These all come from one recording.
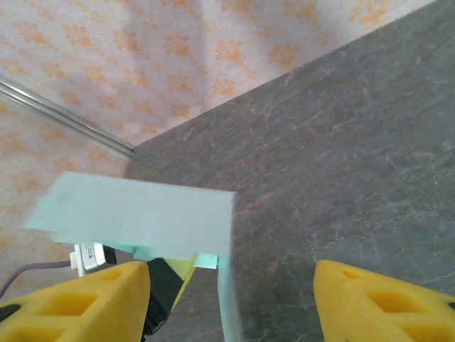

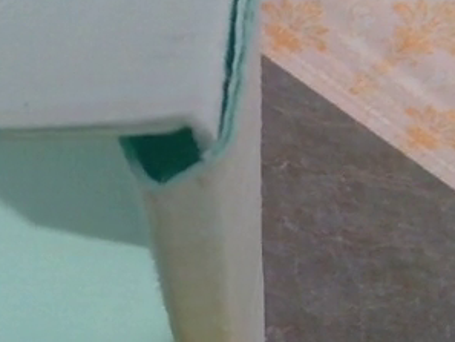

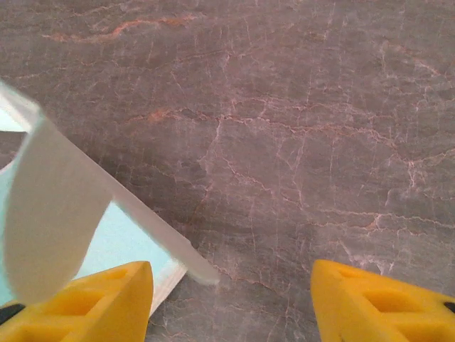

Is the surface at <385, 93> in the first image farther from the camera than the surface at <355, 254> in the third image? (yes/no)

yes

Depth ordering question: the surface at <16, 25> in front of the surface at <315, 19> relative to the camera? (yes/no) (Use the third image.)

no

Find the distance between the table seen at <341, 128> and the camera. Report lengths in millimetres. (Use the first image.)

378

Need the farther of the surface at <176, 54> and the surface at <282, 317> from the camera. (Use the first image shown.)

surface at <176, 54>

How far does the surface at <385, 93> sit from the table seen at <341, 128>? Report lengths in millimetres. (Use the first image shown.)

68

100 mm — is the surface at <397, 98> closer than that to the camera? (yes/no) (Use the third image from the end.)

no

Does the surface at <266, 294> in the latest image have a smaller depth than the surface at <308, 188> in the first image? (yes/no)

yes

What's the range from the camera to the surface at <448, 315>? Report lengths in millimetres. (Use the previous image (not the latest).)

446

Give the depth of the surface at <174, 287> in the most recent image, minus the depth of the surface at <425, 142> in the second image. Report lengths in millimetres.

-289

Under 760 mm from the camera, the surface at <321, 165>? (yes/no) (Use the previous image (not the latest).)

yes

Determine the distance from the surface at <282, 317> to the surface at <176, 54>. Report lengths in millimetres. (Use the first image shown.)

459

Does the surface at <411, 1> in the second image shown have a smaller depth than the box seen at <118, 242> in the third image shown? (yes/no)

no

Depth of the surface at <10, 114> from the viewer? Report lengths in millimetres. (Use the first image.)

663

